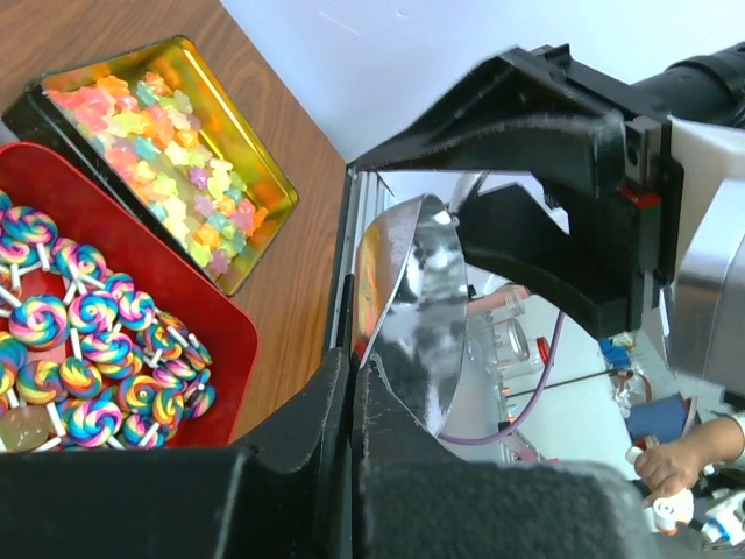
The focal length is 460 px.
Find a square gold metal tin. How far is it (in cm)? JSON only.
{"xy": [35, 117], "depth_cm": 25.8}
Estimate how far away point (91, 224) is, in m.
0.269
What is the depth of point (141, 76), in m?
0.370
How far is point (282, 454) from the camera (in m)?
0.069
